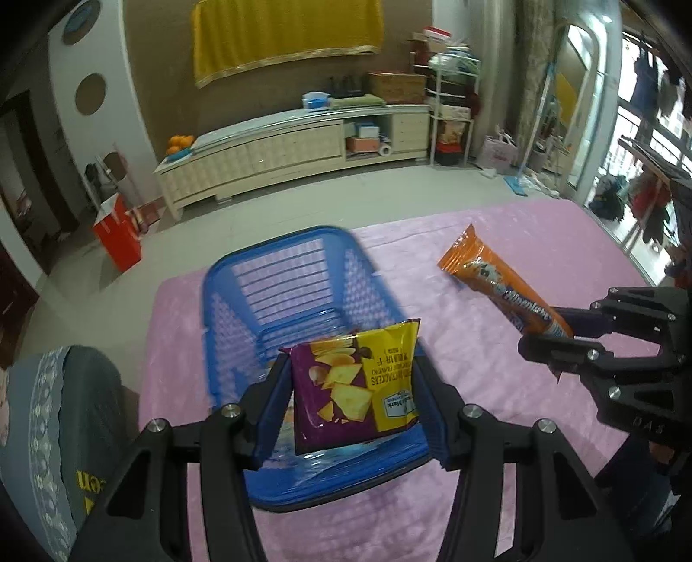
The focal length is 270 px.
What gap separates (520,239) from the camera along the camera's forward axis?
47.1 centimetres

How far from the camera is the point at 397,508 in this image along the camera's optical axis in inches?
8.18

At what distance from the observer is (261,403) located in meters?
0.08

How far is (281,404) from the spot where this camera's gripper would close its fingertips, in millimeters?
50

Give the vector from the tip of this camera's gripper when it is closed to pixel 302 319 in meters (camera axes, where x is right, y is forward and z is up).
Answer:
(-0.068, 0.246, -0.007)

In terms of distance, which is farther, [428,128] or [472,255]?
[428,128]

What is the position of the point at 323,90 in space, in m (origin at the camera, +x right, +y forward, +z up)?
(-0.174, 1.364, 1.303)

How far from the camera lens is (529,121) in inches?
52.03

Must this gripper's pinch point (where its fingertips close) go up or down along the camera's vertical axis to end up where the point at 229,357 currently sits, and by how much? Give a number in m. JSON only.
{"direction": "down", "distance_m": 0.032}

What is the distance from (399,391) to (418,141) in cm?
179.6

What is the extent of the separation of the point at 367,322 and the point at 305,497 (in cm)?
20.1

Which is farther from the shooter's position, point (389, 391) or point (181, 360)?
point (181, 360)

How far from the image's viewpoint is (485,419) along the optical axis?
65mm

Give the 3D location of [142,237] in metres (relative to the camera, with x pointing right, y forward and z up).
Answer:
(-1.346, 1.307, 0.343)

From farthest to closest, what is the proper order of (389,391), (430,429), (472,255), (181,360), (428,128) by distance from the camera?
1. (428,128)
2. (181,360)
3. (472,255)
4. (389,391)
5. (430,429)

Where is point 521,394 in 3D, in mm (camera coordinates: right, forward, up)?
(227, 278, -138)

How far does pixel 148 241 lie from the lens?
126.9 cm

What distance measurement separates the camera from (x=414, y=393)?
97 millimetres

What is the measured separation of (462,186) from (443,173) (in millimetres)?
185

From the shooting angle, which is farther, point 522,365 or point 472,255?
point 522,365

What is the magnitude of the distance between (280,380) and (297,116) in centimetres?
153.1

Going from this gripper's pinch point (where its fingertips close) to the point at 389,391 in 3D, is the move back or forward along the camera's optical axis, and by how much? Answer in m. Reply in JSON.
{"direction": "back", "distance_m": 0.027}

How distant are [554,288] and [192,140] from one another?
5.697ft

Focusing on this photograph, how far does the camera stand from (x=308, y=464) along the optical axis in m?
0.20

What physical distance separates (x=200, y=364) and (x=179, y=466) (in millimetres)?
328

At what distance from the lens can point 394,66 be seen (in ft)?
4.34

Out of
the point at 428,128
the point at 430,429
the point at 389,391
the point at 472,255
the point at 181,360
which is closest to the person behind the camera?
the point at 430,429
